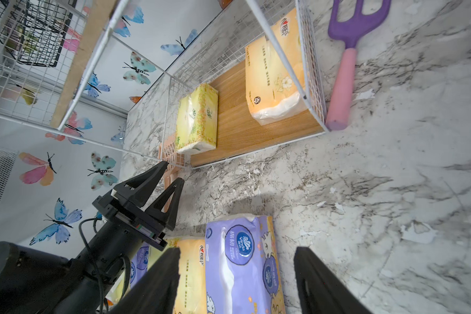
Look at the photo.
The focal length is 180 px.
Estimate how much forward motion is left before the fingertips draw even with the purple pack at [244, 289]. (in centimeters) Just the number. 6.5
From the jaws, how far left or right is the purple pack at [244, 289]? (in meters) 0.013 right
